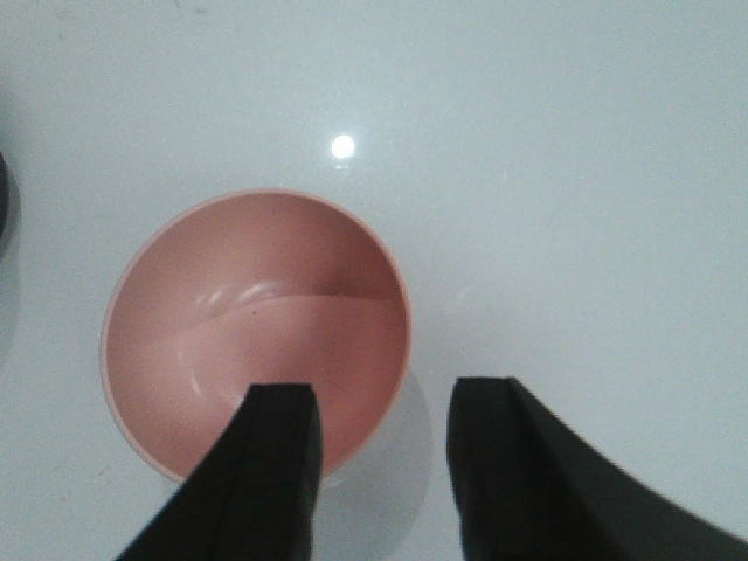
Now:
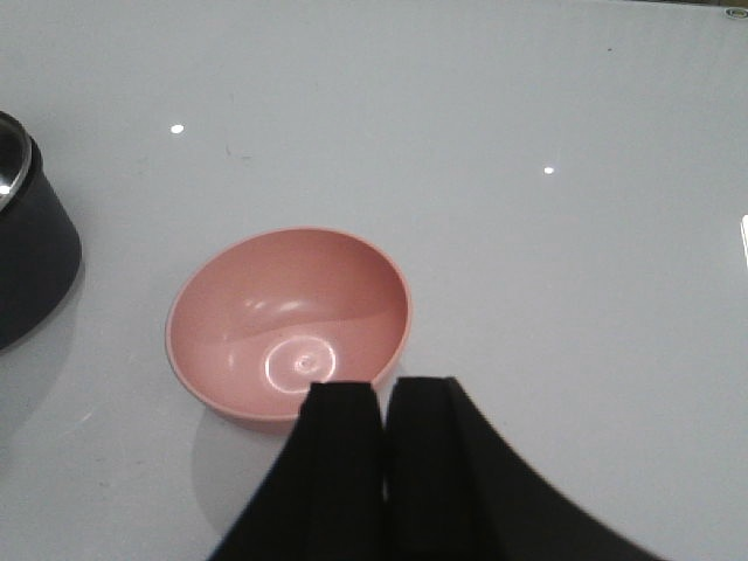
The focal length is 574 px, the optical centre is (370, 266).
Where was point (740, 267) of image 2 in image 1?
out of view
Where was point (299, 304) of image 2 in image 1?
[273, 278]
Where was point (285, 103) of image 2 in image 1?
out of view
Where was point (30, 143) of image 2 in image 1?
out of view
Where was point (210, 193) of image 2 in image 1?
[157, 74]
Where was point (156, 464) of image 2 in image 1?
[112, 479]
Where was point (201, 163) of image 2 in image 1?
[142, 19]
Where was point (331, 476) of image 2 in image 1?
on the gripper
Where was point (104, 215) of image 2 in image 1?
[21, 108]
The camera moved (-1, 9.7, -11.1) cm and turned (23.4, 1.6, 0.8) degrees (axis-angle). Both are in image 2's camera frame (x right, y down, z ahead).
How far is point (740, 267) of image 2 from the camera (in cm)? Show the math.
In image 1: out of view, so can't triangulate
Depth ~ 40.7 cm
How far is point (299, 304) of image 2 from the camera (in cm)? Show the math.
In image 1: (273, 278)
Lens distortion: small
Corrected for the turn = (273, 278) rotated by (-23.4, -1.6, -0.8) degrees = (248, 531)
Shift in y = 531 - 304 = 227 px
Pixels from centre = 531 - 266 = 265 px
Depth = (focal length * move down - pixels from centre * move ahead) / shift = (574 * 9.7 - 265 * (-11.1)) / 227 = (5567.8 - (-2941.5)) / 227 = 8509.3 / 227 = 37.5 cm
